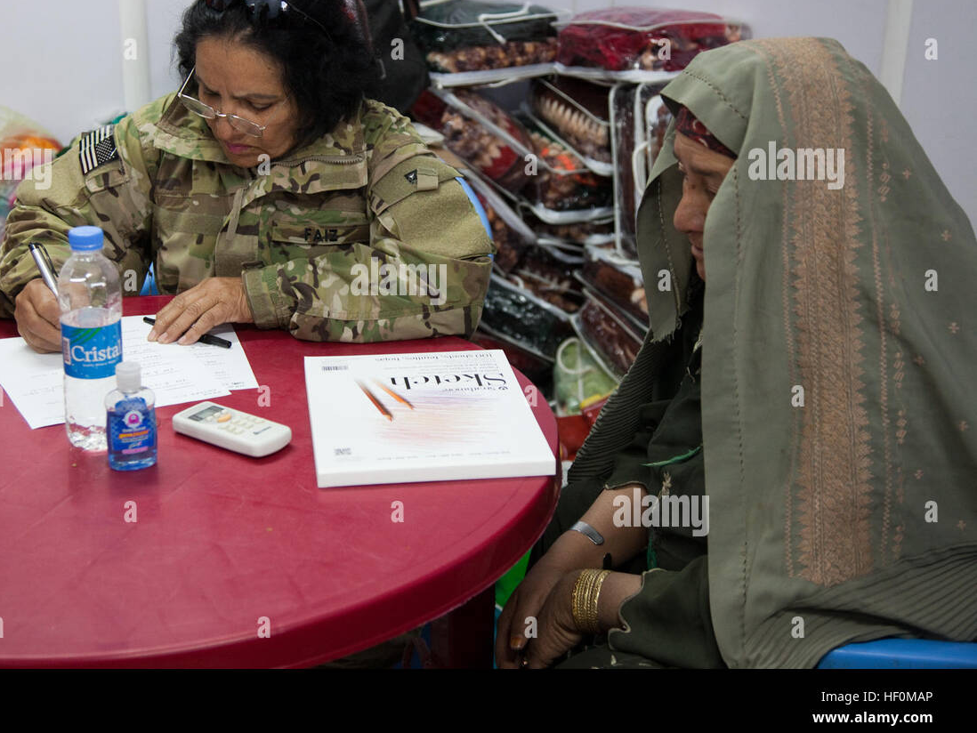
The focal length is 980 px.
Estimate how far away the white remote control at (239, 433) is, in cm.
134.4
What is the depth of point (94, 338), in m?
1.346
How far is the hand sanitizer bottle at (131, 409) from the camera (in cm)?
125.3
